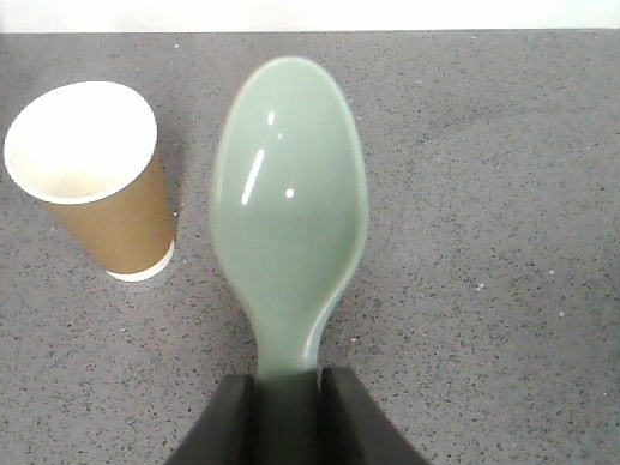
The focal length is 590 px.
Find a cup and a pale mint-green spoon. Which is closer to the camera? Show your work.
Cup: pixel (79, 146), depth ≈ 39.0 cm
Pale mint-green spoon: pixel (288, 210), depth ≈ 15.8 cm
Depths: 15.8 < 39.0
Closer: pale mint-green spoon
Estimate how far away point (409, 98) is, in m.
0.530
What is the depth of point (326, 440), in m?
0.104
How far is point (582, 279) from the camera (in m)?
0.435
